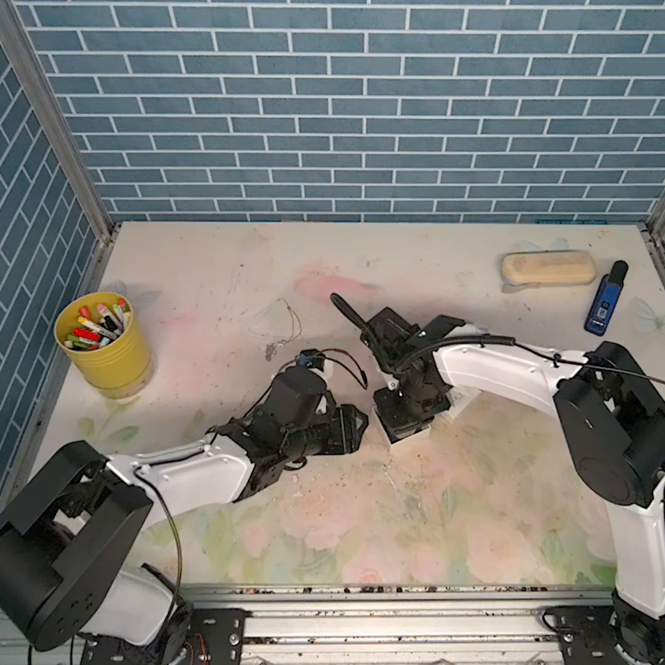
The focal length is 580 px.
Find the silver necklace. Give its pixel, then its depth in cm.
(270, 351), 103.6 cm
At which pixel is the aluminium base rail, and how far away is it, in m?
(280, 646), 0.760 m
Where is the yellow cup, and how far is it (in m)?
(122, 367), 0.895 m
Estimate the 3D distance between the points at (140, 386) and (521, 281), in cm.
71.0
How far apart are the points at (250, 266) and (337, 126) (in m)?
0.323
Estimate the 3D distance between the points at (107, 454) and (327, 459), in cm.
34.7
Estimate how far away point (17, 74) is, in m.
0.964
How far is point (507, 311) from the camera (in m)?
1.099
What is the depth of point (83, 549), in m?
0.438
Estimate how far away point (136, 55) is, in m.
0.976
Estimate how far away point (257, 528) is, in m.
0.845
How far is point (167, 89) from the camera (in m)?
1.020
